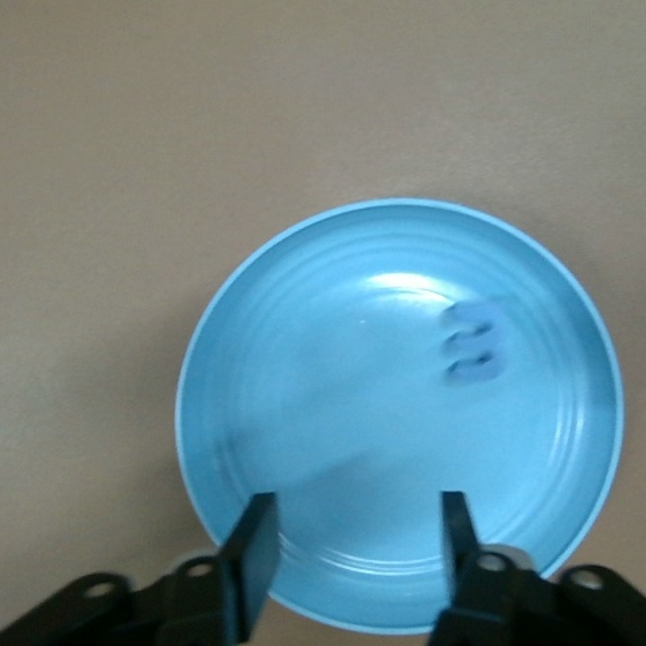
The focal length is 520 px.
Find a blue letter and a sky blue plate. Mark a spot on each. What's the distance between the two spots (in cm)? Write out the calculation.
Blue letter: pixel (473, 342), depth ≈ 24.2 cm
Sky blue plate: pixel (323, 404), depth ≈ 24.5 cm
Difference in the image plane ≈ 7.6 cm
Depth difference = 24.5 − 24.2 = 0.3 cm
Straight-line distance = √(difference in the image plane² + depth difference²) = √(7.6² + 0.3²) = 7.6 cm
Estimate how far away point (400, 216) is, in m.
0.226
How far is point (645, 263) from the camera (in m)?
0.250
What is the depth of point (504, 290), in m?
0.238
